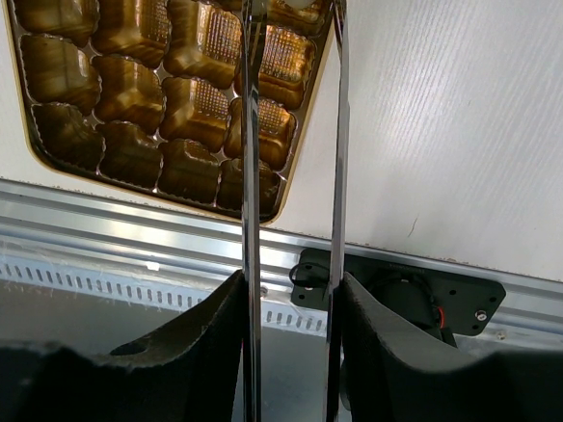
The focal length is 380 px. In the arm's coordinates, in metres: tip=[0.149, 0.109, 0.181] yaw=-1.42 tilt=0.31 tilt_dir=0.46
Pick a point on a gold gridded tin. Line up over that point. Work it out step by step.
Gold gridded tin: pixel (131, 91)
Going straight down, the gripper lands at: (317, 133)
Gap right in the picture ≈ -0.124 m
Gap up in the picture ≈ 0.037 m
Picture right, in the arm's axes = (cos(yaw), sin(yaw)) = (cos(-1.42), sin(-1.42)) = (0.150, -0.989)
Picture up, in the arm's axes = (-sin(yaw), cos(yaw)) = (0.989, 0.150)
Move = gap right * picture right + gap up * picture up = -0.124 * (0.150, -0.989) + 0.037 * (0.989, 0.150) = (0.018, 0.128) m
Target = tip + move = (0.149, 0.109) + (0.018, 0.128) = (0.167, 0.237) m
Length of the move = sqrt(0.018^2 + 0.128^2) = 0.129 m
Lined up before moving (within 0.02 m)? 0.129 >= 0.02, so no
